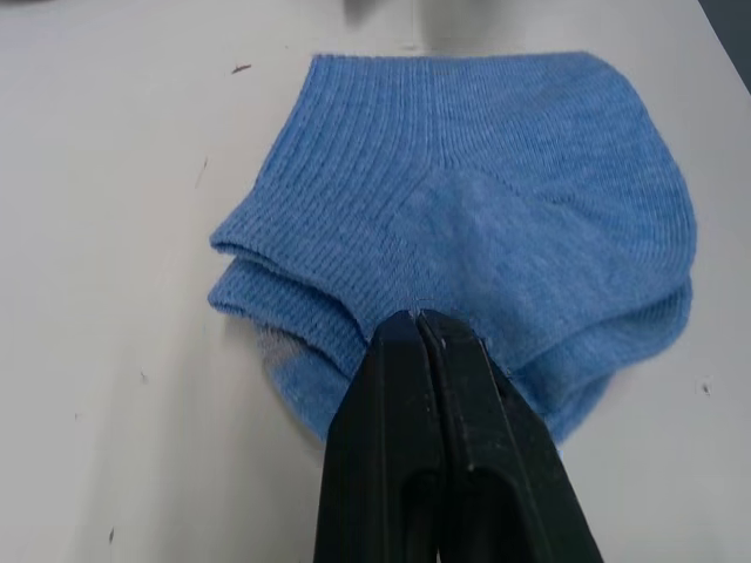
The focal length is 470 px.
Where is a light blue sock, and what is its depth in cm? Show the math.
Pixel: (505, 194)
Edges: (213, 243), (694, 248)
Apparent size = sqrt((694 - 213)^2 + (248 - 243)^2) = 481 px
Actual size ≈ 10.3 cm
Distance from the camera = focal length * actual size / apparent size = 470 * 10.3 / 481 = 10.1 cm
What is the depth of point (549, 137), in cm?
11.6
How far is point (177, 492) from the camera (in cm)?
9.3
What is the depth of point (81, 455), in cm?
9.8
